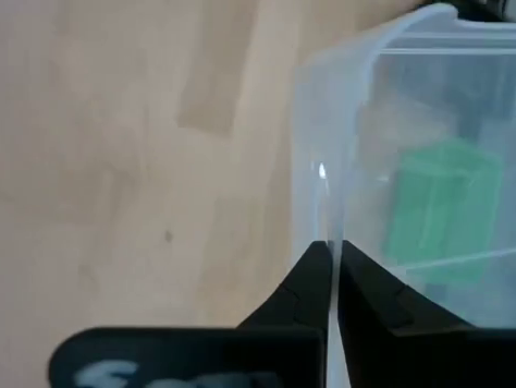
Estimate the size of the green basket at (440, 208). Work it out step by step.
Real span ≈ 9.6 cm
Edges: (435, 260), (454, 138)
Span in pixels = √((454 - 435)² + (260 - 138)²) = 123 px
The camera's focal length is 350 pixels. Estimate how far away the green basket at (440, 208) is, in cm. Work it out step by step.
Depth = focal length × real span / span in pixels = 350 × 9.6 / 123 = 27.3 cm
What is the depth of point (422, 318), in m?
0.06
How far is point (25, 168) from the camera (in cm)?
24.2
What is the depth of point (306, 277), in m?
0.08
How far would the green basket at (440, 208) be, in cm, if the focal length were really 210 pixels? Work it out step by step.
Depth = focal length × real span / span in pixels = 210 × 9.6 / 123 = 16.4 cm
